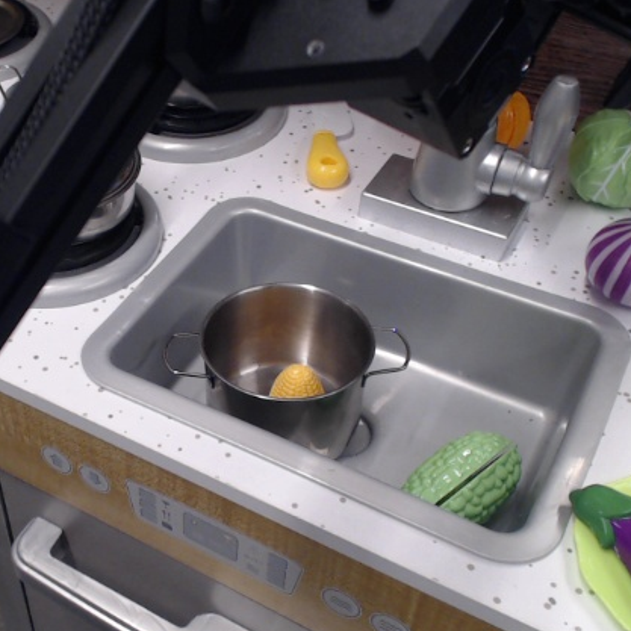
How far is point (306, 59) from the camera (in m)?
0.179
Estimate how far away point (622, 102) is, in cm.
48.9
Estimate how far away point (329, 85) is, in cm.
17.9
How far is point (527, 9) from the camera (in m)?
0.468
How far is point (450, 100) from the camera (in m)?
0.194
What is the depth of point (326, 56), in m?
0.177
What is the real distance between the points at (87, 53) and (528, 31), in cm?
37.5
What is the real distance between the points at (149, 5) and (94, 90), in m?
0.019
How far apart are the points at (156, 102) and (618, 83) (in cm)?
39.2
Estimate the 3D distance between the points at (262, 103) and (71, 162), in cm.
4.2
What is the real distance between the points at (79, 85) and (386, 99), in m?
0.071
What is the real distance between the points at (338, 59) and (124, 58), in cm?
4.1
